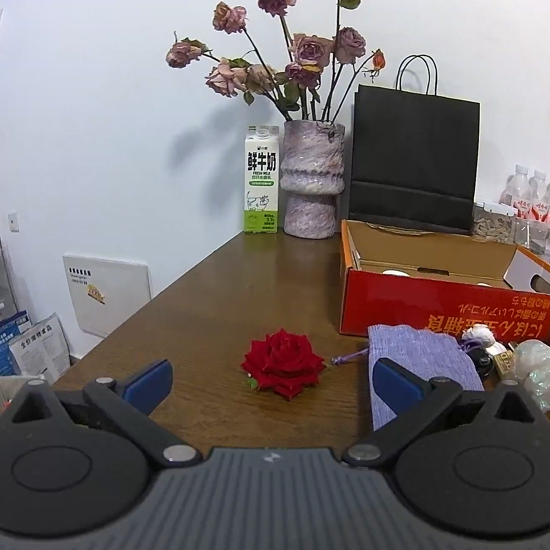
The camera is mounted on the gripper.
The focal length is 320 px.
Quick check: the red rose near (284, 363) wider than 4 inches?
no
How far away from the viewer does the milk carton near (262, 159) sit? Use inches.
24.7 inches
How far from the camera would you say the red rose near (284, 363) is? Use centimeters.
23.2 centimeters
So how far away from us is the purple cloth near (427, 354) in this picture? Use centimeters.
23.0 centimeters
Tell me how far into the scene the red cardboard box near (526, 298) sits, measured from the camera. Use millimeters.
253 millimeters
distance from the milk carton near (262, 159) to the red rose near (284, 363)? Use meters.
0.510 meters
